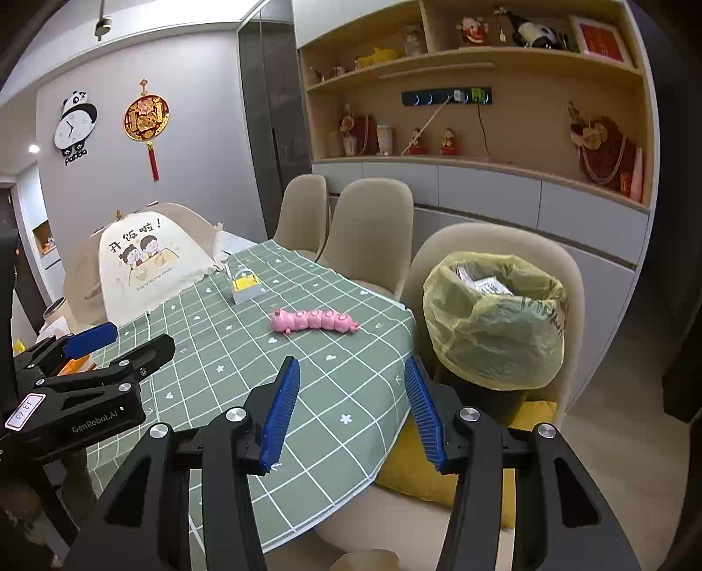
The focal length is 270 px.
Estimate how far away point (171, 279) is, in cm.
61.3
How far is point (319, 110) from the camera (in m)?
1.34
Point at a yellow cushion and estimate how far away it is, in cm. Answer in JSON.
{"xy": [408, 466], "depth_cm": 43.3}
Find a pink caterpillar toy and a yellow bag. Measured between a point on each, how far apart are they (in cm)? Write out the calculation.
Pink caterpillar toy: at (314, 323), depth ≈ 43.7 cm
Yellow bag: at (492, 325), depth ≈ 30.9 cm
Difference in the image plane ≈ 23.7 cm
Depth difference = 43.7 − 30.9 = 12.8 cm
Distance = √(difference in the image plane² + depth difference²) = √(23.7² + 12.8²) = 26.9 cm
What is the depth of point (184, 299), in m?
0.58
